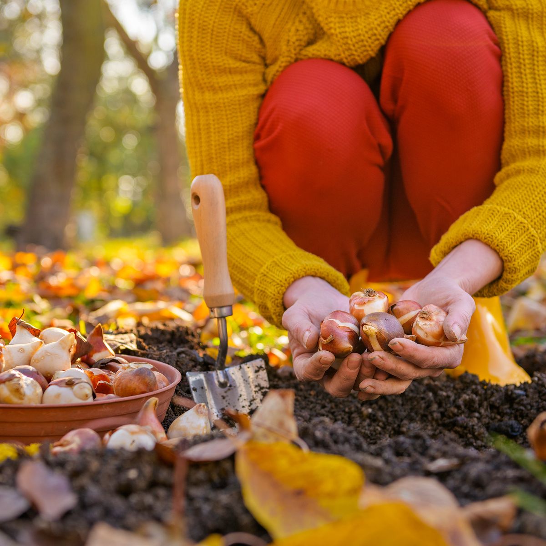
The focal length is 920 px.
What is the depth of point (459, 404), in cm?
84.0
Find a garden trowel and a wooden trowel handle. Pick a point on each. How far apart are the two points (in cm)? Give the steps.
Garden trowel: at (220, 303), depth ≈ 87.6 cm
Wooden trowel handle: at (212, 238), depth ≈ 87.2 cm
Offset across the image ≈ 6.2 cm
Depth offset = 87.6 - 87.2 = 0.4 cm
Straight-line distance = √(offset across the image² + depth offset²) = √(6.2² + 0.4²) = 6.2 cm
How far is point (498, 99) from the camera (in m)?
0.932
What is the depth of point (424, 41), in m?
0.928
